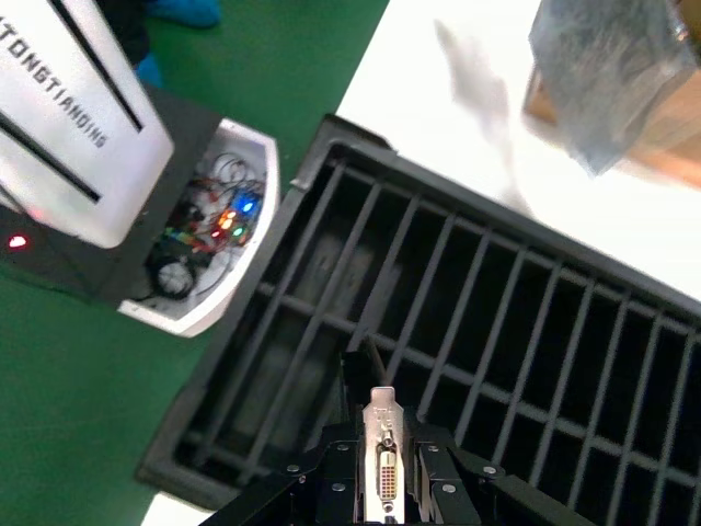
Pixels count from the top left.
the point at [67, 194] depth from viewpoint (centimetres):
70.9
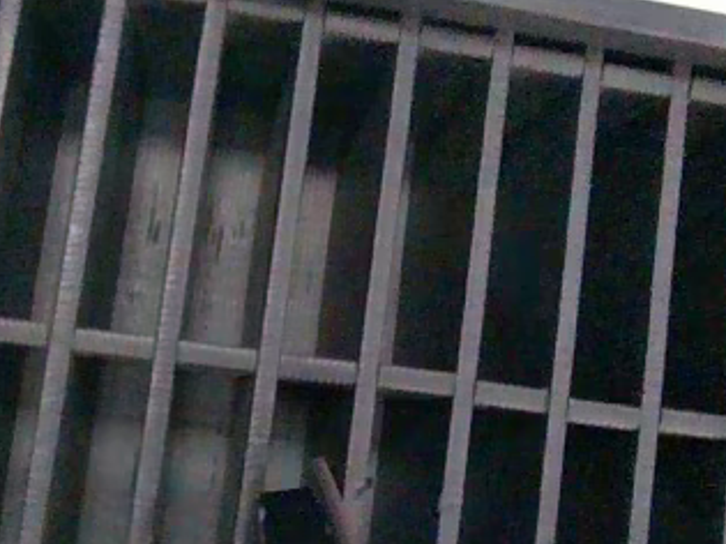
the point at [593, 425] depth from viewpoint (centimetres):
37.1
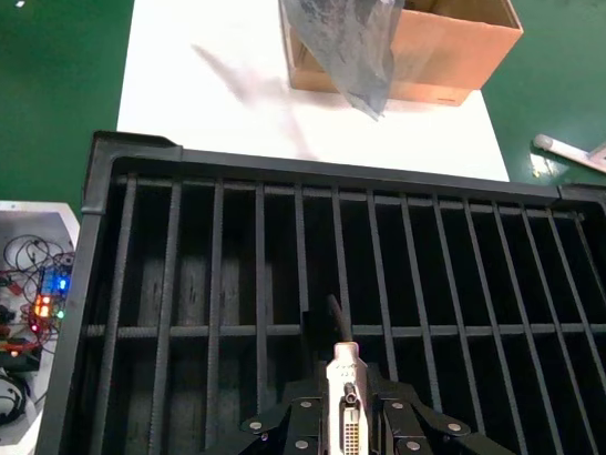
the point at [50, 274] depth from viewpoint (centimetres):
103.3
